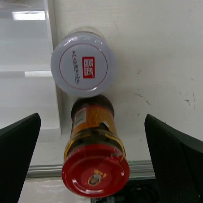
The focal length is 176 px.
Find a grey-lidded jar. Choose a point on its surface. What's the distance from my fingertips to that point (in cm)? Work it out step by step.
Where the fingertips would meet: at (92, 117), depth ~ 14.9 cm
Grey-lidded jar: at (83, 66), depth ~ 16.2 cm
Forward = object depth - fingertip depth = 16.2 - 14.9 = 1.3 cm
Right of the fingertips ~ -0.8 cm
Down from the fingertips ~ -4.6 cm
Distance = sqrt(forward**2 + right**2 + down**2) = sqrt(1.3**2 + (-0.8)**2 + (-4.6)**2) = 4.8 cm
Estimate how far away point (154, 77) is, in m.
0.271
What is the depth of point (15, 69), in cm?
24.8
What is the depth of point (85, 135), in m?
0.176
